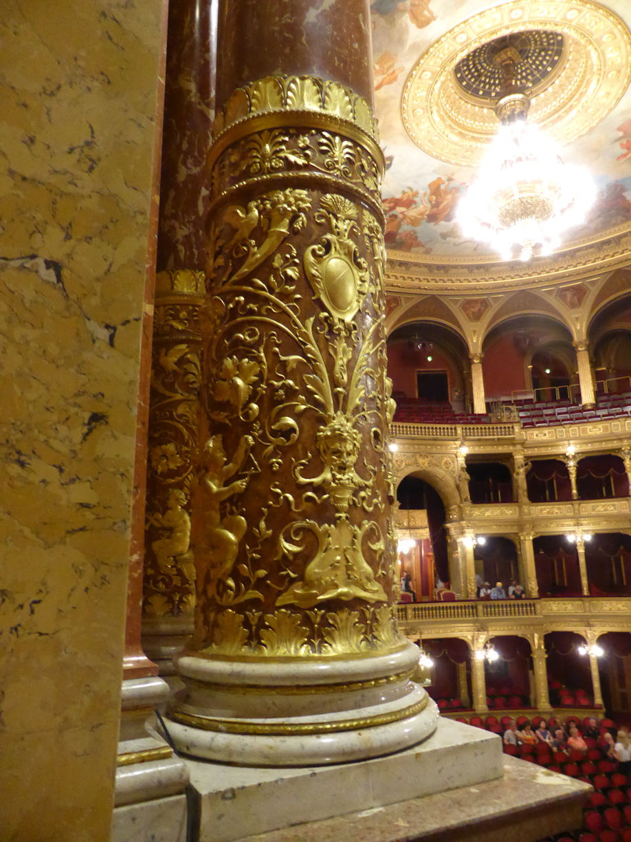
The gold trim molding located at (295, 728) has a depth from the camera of 2.50 m.
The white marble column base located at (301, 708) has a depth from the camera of 2.54 m.
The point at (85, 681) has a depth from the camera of 1.96 m.
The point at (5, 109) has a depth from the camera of 2.05 m.
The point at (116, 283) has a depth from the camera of 2.10 m.
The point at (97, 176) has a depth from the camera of 2.13 m.
